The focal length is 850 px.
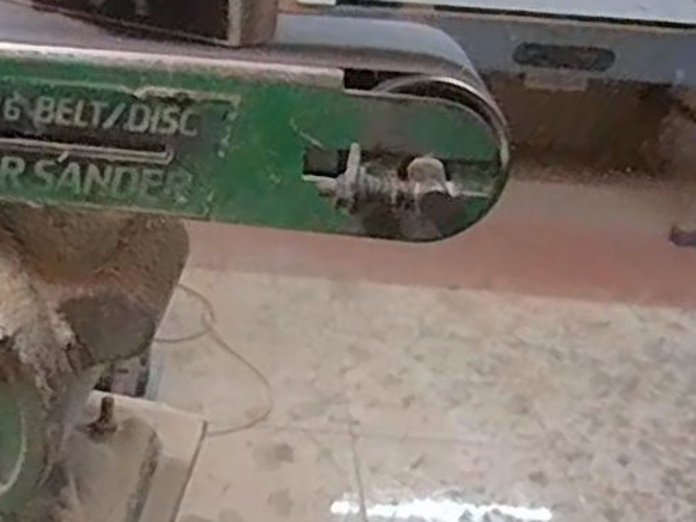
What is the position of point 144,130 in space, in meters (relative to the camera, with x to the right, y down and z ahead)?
(-0.075, -0.048, 0.301)

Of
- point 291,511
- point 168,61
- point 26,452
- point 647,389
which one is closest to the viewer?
point 168,61

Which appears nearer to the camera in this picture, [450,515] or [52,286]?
[52,286]

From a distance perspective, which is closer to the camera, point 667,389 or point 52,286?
point 52,286

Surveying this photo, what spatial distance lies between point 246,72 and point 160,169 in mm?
49

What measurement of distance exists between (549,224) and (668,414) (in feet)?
3.462

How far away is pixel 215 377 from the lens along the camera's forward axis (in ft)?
5.839

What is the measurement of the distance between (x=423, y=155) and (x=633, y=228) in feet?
8.674

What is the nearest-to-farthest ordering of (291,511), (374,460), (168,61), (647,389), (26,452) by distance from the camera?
(168,61)
(26,452)
(291,511)
(374,460)
(647,389)

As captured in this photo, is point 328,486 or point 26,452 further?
point 328,486

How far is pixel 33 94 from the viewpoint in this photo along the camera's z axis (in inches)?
11.59

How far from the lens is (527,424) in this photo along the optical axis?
1.802 m

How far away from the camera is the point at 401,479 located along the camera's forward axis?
1618 mm

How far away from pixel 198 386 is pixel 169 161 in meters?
1.493

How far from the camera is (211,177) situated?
309 mm

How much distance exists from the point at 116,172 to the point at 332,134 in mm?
82

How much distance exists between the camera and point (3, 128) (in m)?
0.300

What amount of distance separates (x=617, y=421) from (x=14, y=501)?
1662 millimetres

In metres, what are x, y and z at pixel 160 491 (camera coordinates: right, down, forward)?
(-0.108, 0.132, 0.485)

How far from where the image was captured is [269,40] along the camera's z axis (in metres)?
0.332

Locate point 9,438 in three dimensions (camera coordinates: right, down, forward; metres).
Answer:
(-0.143, 0.075, 0.346)

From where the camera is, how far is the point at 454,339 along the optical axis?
2050mm

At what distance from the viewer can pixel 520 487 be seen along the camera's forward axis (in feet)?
5.330
